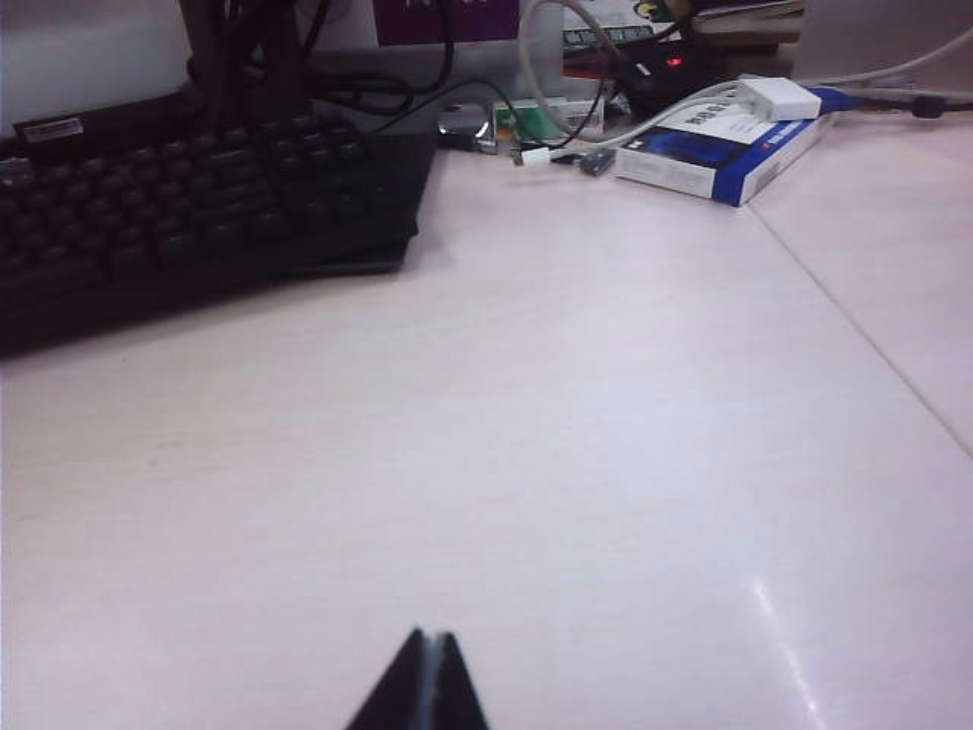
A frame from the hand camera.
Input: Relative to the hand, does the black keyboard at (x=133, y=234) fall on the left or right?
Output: The black keyboard? left.
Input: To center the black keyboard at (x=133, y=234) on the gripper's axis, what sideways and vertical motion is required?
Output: The gripper should go 190 mm left and 39 mm down.
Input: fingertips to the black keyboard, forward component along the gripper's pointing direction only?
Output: Approximately 293 mm.
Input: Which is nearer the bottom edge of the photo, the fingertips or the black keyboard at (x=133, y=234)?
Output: The fingertips are closer to the bottom edge than the black keyboard at (x=133, y=234).
